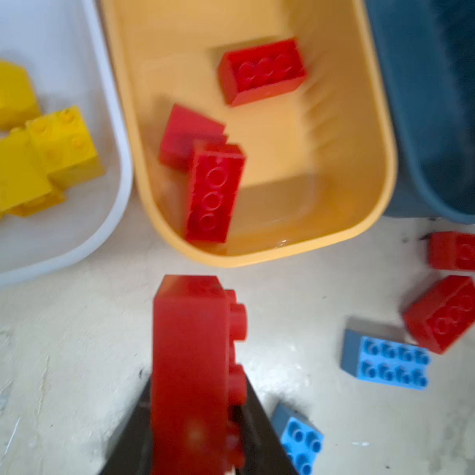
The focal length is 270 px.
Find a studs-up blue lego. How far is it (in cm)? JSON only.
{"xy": [384, 361], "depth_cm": 20.9}
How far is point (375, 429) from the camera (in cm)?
22.4
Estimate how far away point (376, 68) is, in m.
0.173
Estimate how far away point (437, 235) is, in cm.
23.6
